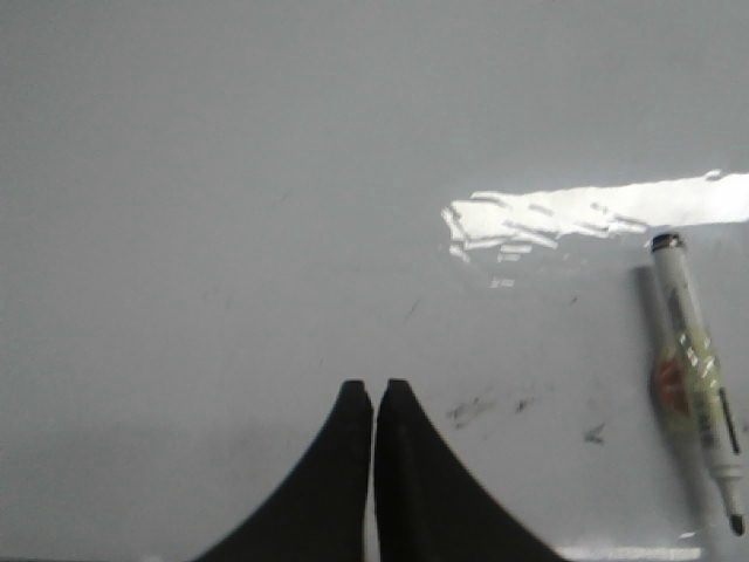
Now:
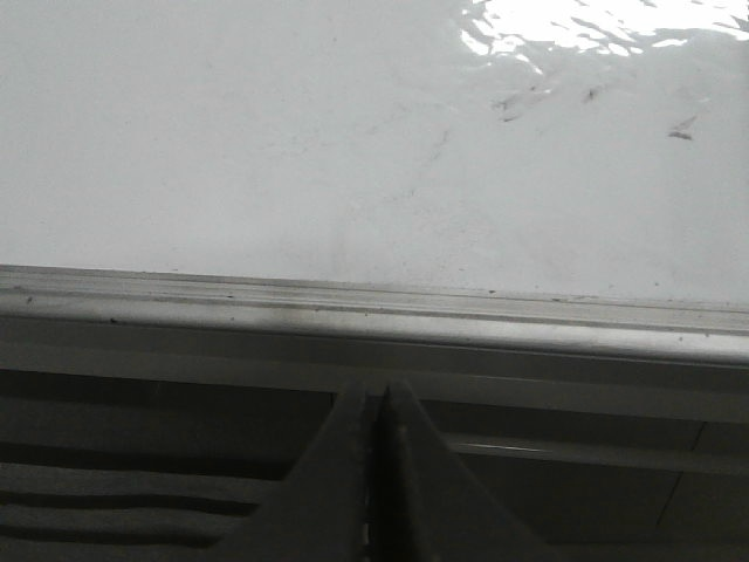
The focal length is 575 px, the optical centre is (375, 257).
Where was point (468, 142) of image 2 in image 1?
hidden
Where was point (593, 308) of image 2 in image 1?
out of view
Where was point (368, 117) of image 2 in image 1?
hidden
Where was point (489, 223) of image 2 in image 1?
hidden
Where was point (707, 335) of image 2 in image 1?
out of view
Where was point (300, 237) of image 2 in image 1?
hidden
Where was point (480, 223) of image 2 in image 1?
hidden
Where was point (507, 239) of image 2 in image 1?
hidden
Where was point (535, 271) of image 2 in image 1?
out of view
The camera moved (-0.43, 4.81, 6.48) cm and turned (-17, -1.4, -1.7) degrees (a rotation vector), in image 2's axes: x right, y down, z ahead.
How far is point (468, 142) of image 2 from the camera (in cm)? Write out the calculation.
Match in image 1: hidden, so can't triangulate
Depth by eye ≈ 21.2 cm
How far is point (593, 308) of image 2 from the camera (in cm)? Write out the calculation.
Match in image 1: out of view, so can't triangulate
Depth by eye ≈ 20.0 cm
